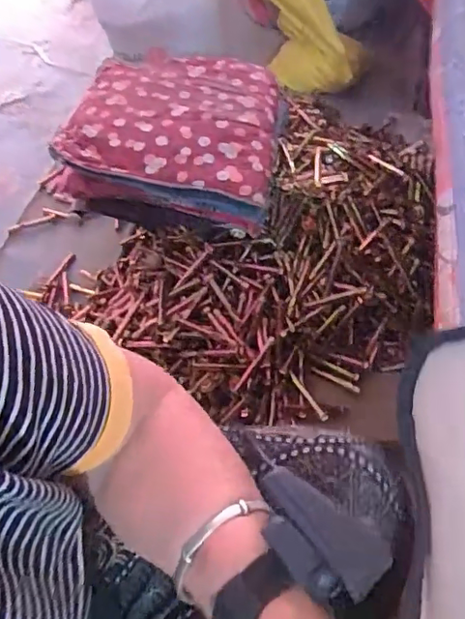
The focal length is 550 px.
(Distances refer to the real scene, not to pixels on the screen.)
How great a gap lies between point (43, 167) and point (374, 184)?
0.753 meters

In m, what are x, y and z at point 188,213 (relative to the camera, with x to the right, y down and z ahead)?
(-0.067, -0.146, 0.821)

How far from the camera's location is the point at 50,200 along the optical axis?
1.222m

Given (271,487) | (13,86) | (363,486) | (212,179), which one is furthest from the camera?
(13,86)

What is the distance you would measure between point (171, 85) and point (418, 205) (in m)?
0.448

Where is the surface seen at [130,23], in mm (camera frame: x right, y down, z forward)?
(-315, -878, 1634)

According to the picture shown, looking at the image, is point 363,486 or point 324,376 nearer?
point 363,486

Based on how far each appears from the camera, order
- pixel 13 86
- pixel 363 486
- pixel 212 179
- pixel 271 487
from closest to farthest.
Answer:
pixel 271 487
pixel 363 486
pixel 212 179
pixel 13 86

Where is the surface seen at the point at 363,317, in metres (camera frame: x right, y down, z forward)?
(0.207, 0.012, 0.863)

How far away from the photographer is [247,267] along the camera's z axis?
89.6 centimetres

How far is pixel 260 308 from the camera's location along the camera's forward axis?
859mm

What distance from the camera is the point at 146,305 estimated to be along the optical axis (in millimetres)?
888

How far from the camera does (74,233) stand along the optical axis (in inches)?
48.94

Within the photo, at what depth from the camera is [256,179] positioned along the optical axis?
0.781 meters

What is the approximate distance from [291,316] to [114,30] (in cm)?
123.3

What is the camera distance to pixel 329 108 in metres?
1.415

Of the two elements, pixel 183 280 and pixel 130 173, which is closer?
pixel 130 173

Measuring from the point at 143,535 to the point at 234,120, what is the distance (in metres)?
0.634

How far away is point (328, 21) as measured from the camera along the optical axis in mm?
1308

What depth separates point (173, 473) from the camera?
1.102ft

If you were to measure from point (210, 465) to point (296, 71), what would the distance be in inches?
51.40

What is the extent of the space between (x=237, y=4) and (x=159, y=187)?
34.36 inches

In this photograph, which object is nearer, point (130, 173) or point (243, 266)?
point (130, 173)
